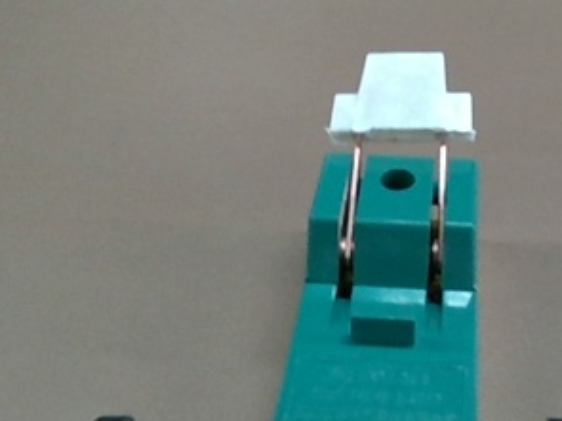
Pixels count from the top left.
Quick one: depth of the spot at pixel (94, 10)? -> Roughly 38.4 cm
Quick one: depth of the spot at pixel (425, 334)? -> Roughly 16.9 cm
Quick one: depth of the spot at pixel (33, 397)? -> Roughly 20.9 cm
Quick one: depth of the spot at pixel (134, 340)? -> Roughly 22.0 cm
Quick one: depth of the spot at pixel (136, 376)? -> Roughly 20.9 cm
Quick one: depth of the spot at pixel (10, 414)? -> Roughly 20.6 cm
